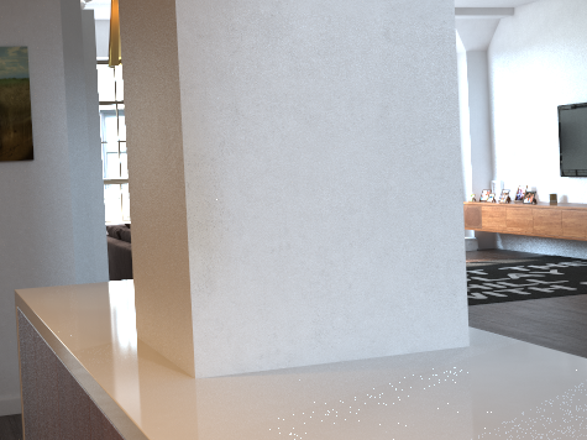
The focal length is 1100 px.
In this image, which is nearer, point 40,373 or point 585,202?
point 40,373

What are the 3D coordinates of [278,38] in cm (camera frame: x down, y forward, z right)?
(-36, 218, -3)

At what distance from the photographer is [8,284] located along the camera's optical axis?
19.2 feet

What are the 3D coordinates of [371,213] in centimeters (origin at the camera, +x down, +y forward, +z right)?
(-1, 225, 16)

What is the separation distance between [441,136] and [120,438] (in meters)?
0.90

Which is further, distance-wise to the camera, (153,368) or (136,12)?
(136,12)

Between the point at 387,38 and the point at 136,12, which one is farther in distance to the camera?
the point at 136,12

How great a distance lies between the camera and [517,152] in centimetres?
1344

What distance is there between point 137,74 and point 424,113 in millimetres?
671

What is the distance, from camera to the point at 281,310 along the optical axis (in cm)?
220

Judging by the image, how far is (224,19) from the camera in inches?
84.2

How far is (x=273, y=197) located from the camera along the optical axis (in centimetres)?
218

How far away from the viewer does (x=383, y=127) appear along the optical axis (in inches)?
88.8

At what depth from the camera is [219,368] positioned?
85.0 inches

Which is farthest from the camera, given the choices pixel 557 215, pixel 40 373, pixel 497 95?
pixel 497 95

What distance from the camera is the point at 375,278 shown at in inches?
89.0

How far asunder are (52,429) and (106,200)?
10270mm

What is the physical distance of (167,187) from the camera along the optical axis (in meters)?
2.27

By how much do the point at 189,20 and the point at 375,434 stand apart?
0.91 m

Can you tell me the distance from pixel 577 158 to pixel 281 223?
10399mm

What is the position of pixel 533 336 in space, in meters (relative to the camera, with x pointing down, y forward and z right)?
(0.79, 7.38, 1.62)

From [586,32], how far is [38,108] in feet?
25.2

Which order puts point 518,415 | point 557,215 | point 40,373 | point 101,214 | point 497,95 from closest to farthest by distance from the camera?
point 518,415, point 40,373, point 101,214, point 557,215, point 497,95
